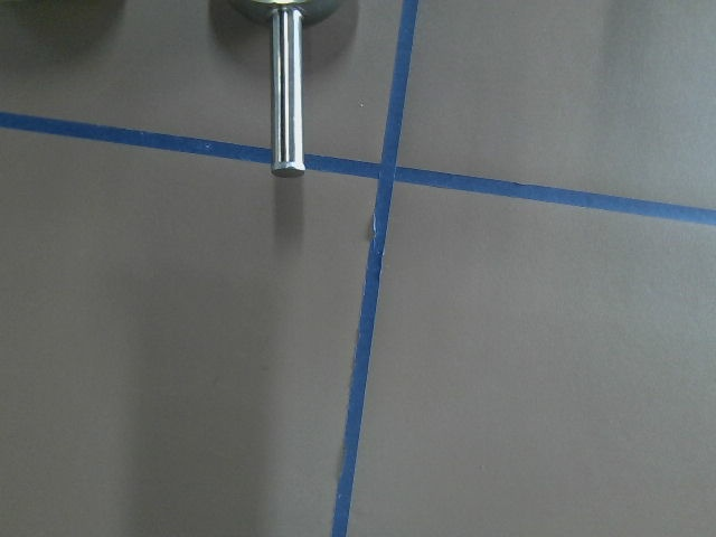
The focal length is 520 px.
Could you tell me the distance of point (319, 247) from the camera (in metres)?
0.335

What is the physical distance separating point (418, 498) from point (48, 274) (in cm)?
27.8

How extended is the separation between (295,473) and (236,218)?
16.9cm

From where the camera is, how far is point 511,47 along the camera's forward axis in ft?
1.117

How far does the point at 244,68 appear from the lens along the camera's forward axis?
1.095ft

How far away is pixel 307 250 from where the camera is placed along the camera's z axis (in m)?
0.335

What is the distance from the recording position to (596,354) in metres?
0.342

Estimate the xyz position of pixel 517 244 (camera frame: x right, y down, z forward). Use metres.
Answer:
(0.104, -0.015, 0.340)

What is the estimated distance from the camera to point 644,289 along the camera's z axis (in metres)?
0.344

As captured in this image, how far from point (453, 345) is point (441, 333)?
1.1 centimetres

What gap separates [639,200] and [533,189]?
7.2 centimetres

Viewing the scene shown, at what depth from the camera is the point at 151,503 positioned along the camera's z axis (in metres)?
0.331

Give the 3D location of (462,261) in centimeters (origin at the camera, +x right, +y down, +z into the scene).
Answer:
(6.8, -0.4, 33.9)

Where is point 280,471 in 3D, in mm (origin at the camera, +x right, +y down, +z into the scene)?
(-51, 132, 334)

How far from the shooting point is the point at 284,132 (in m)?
0.279

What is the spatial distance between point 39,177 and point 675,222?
0.416 meters

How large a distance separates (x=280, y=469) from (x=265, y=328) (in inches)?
3.60

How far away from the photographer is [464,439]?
0.339m
